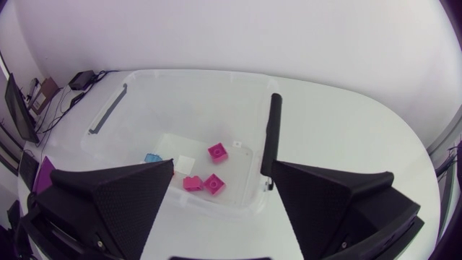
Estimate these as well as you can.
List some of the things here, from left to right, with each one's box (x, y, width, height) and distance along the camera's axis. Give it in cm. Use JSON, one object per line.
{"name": "clear plastic storage box", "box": [82, 70, 196, 148], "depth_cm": 32.7}
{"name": "pink toy block", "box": [183, 176, 21, 15], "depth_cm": 28.2}
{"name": "pink toy block", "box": [204, 174, 21, 22], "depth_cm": 29.1}
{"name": "pink toy block", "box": [208, 142, 20, 21], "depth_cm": 33.7}

